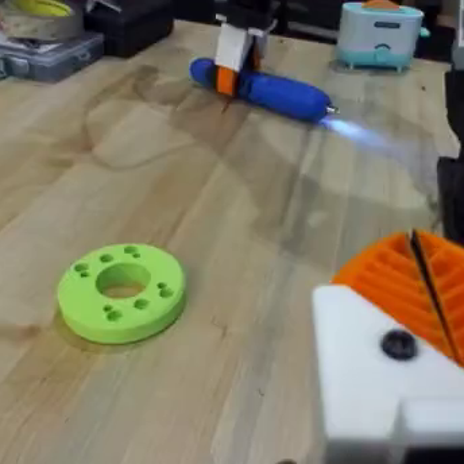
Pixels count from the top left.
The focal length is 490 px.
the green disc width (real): 3.3 in
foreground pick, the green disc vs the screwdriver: the green disc
